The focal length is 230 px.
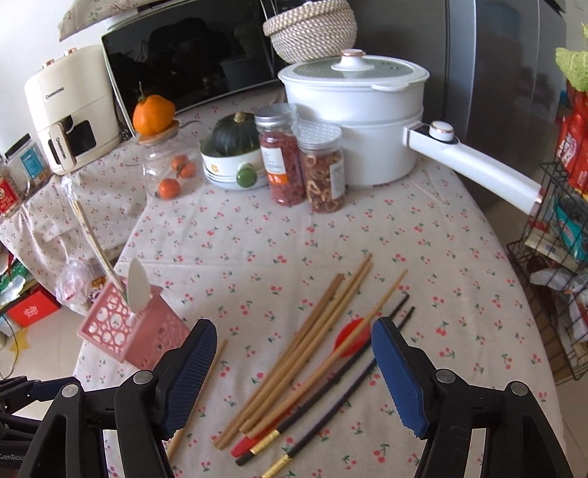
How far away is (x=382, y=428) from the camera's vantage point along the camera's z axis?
0.196m

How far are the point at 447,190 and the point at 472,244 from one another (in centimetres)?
12.3

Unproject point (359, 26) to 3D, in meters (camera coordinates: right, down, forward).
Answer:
(0.177, -0.609, 0.545)

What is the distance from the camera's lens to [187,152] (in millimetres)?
477

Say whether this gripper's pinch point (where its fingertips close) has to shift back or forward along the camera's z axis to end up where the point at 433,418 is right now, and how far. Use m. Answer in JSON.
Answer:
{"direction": "back", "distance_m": 0.072}

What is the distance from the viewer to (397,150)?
367mm

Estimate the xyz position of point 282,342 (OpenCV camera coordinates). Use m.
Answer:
(-0.013, 0.101, 0.274)

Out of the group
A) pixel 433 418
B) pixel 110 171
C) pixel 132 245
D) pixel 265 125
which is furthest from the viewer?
pixel 110 171

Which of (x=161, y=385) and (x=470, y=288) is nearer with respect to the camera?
(x=161, y=385)

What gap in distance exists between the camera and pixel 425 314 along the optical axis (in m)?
0.269

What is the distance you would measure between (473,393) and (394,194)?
0.386 m

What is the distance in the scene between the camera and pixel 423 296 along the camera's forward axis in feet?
0.934

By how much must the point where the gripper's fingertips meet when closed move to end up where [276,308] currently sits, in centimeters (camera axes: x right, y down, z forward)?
(-2.3, 3.3, 17.5)

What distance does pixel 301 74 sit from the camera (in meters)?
0.342

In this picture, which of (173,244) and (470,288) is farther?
(173,244)

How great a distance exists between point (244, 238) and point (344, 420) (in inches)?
10.76

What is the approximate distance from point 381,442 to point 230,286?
0.818 feet

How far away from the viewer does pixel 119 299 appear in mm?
238

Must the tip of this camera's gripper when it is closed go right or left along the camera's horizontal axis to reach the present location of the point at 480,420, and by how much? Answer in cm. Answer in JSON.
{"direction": "right", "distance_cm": 5.5}

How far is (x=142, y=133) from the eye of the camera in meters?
0.402

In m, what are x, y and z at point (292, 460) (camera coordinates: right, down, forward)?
(-0.002, 0.190, 0.186)

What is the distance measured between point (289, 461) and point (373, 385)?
0.108 m

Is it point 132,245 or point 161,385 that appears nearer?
point 161,385

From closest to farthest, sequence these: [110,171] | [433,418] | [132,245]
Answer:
1. [433,418]
2. [132,245]
3. [110,171]

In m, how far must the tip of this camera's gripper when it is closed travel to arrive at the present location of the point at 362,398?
0.153

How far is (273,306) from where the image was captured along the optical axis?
30.7cm

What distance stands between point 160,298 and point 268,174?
0.249 m
